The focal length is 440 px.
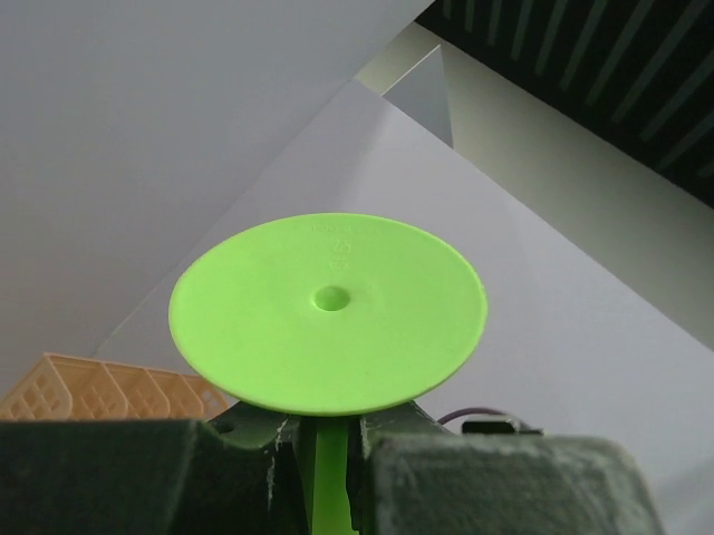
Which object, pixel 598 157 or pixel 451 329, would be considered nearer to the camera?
pixel 451 329

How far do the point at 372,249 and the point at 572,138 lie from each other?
244.2cm

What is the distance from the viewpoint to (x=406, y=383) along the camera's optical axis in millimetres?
88

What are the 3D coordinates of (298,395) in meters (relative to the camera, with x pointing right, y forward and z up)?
(-0.012, 0.084, -0.024)

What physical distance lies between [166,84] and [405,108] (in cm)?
70.0

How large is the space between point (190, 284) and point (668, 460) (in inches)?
34.02

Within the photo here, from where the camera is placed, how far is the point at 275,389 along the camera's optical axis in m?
0.084

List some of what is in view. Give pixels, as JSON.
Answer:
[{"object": "stem", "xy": [329, 474]}]

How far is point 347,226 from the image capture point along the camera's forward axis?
12.7cm

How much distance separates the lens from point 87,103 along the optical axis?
556mm

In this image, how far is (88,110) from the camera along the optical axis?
56.3 centimetres

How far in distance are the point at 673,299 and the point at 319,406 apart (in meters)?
2.336

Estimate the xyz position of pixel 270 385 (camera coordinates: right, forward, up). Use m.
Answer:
(-0.018, 0.085, -0.022)

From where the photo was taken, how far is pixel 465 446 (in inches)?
1.29

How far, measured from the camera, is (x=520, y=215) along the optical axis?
2.682 ft

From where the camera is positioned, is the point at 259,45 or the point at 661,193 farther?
the point at 661,193

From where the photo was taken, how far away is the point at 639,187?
2.094 metres

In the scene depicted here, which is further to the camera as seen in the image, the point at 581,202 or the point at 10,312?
the point at 581,202
